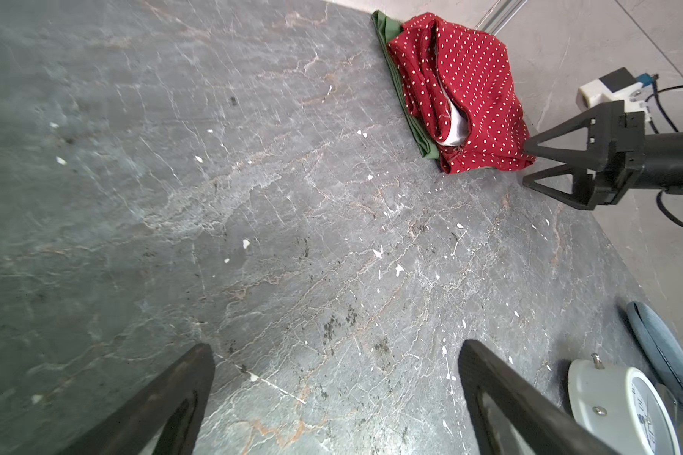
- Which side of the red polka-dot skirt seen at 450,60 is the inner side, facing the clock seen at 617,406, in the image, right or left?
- right
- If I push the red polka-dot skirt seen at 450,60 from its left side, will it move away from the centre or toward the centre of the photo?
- away from the centre
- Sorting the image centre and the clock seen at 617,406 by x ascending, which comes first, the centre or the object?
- the centre
